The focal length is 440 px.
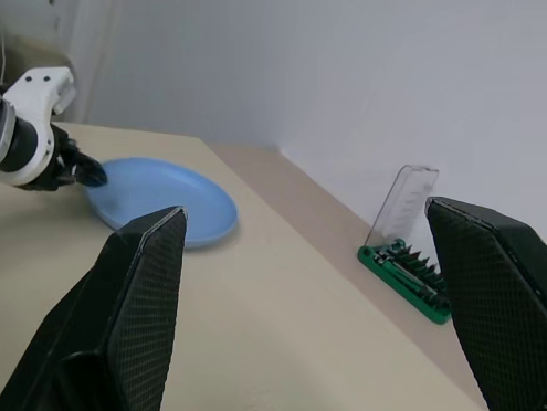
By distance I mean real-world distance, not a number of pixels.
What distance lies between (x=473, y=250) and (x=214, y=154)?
717 mm

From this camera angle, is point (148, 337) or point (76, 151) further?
point (76, 151)

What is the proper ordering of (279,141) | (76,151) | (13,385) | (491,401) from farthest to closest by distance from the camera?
1. (279,141)
2. (76,151)
3. (491,401)
4. (13,385)

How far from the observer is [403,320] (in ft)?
1.796

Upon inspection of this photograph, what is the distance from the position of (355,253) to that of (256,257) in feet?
0.618

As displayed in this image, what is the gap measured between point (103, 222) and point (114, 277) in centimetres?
43.4

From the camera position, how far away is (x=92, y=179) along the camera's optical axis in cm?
42.0

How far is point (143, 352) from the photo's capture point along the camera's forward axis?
0.071 m

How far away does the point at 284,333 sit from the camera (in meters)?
0.438

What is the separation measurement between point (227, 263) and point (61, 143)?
21.8cm

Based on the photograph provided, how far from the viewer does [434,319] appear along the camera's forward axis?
57.2 centimetres

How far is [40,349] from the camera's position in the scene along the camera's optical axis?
0.059 metres

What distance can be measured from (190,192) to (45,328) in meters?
0.533

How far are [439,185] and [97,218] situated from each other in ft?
1.620

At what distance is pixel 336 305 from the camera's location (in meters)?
0.520

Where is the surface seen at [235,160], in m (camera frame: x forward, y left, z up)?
(0.790, 0.068, 0.081)

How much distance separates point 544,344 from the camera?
0.062 metres

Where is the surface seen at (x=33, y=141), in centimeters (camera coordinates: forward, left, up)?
(35.3, 19.8, 5.2)

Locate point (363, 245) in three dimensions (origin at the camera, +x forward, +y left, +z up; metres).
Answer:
(0.695, -0.141, -0.063)

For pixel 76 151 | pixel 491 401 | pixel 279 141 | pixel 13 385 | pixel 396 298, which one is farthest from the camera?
pixel 279 141

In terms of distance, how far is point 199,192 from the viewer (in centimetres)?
59.1

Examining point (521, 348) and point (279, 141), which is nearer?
point (521, 348)

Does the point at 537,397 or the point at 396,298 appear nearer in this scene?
the point at 537,397
